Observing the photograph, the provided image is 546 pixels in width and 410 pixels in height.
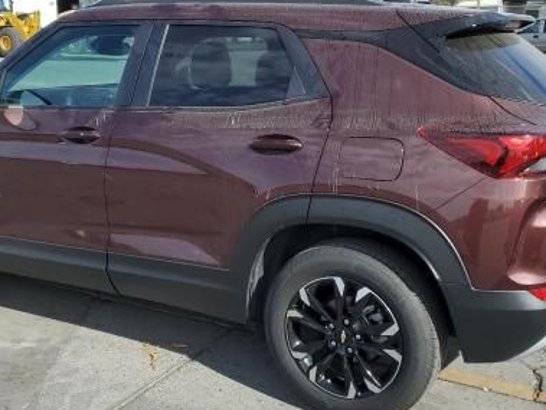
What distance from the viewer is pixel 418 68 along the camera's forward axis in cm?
313

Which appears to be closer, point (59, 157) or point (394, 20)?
point (394, 20)

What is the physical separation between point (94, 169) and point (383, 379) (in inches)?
66.6

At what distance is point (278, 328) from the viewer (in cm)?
346

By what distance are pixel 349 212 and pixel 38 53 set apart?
2.01 metres

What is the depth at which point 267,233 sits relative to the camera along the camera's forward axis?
132 inches

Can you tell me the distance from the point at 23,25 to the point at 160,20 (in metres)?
31.0

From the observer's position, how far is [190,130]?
349 cm

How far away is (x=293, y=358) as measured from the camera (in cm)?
346

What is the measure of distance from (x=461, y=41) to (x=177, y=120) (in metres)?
1.30

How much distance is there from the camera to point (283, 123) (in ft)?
10.8

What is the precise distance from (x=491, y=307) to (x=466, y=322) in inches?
5.0

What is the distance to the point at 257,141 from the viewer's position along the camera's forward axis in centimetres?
333

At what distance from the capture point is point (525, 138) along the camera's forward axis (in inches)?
115

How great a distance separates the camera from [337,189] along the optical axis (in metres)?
3.14

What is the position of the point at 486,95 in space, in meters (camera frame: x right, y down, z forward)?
(0.84, -0.43, 3.04)

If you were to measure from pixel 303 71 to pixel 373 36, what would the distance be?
1.09 ft

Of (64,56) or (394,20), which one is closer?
(394,20)

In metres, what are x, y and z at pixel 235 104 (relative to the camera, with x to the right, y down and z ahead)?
(-0.17, -0.45, 3.45)

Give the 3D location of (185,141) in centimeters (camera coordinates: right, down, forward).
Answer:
(-40, -29, 349)
